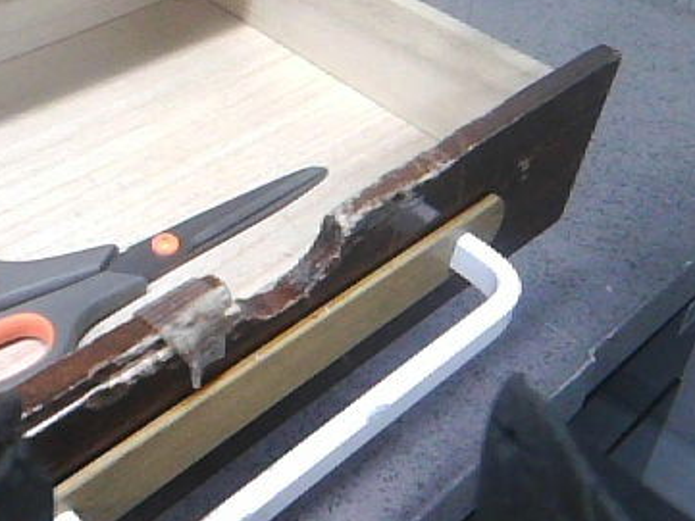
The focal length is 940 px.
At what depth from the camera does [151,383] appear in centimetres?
22.5

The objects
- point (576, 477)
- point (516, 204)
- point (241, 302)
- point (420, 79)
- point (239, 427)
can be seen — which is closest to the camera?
point (576, 477)

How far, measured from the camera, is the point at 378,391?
0.847 feet

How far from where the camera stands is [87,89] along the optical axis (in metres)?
0.407

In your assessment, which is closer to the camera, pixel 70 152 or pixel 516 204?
pixel 516 204

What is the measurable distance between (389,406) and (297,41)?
0.755 ft

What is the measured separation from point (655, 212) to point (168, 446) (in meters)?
0.384

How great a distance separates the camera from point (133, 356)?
0.721ft

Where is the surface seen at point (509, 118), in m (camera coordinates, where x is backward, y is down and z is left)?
(-0.297, -0.044, -0.050)

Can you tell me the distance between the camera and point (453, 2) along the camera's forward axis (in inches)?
29.03

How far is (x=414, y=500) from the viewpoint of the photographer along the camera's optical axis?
0.400 meters

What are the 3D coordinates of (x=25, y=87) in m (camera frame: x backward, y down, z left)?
(-0.403, -0.076, 0.141)

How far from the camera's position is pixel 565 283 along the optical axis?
0.503m

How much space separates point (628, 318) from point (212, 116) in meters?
0.232

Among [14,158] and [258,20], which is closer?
[14,158]

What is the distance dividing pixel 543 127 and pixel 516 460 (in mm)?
225

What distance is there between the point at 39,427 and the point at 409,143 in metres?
0.230

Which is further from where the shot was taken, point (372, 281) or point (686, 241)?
point (686, 241)

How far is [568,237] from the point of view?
0.531 meters

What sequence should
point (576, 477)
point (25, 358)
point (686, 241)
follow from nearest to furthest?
point (576, 477) < point (25, 358) < point (686, 241)

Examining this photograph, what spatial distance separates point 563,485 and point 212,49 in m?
0.373

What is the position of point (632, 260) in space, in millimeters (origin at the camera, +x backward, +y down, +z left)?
(-519, 0, -151)

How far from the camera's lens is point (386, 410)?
0.838 ft
